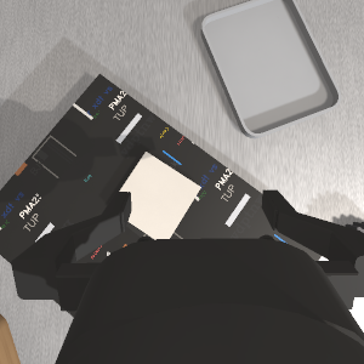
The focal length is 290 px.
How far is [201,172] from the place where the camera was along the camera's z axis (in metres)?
0.232

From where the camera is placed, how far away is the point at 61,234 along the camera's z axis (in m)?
0.107

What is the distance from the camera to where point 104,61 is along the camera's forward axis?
10.06 inches

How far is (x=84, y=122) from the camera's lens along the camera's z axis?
22.8cm
